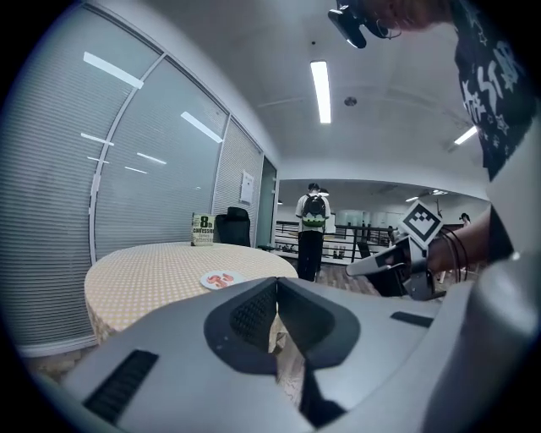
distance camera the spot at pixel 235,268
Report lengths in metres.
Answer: 0.56 m
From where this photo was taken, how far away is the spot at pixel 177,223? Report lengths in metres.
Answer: 0.98 m
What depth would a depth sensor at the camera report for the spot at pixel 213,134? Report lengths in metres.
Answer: 1.25 m
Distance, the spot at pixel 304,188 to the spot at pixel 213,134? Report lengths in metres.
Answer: 3.41 m
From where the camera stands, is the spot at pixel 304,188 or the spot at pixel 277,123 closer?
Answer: The spot at pixel 277,123
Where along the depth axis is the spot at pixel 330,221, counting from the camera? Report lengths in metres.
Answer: 2.35 m
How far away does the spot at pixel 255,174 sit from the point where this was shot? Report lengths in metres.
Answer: 2.23 m
